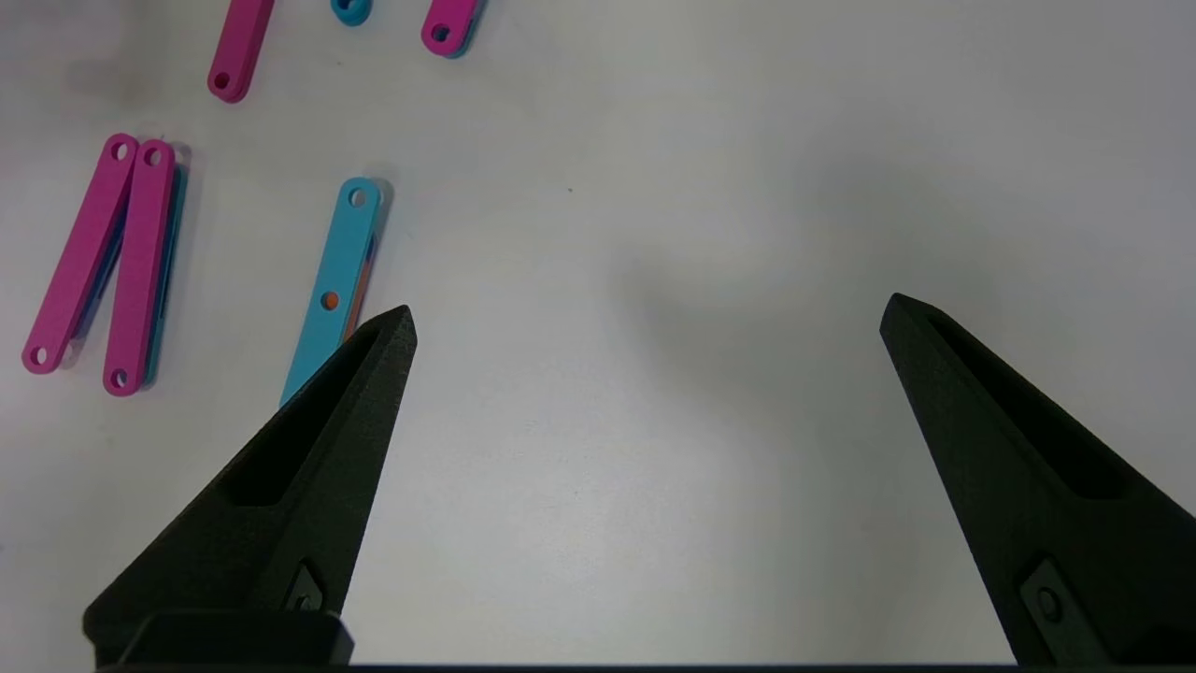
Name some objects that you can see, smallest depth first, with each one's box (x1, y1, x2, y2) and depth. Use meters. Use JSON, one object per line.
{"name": "blue plastic strip", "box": [280, 178, 382, 405], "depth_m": 0.282}
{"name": "pink plastic strip", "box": [104, 140, 176, 396], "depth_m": 0.299}
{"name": "pink plastic strip", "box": [207, 0, 274, 104], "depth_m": 0.303}
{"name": "pink plastic strip", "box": [21, 134, 138, 374], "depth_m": 0.306}

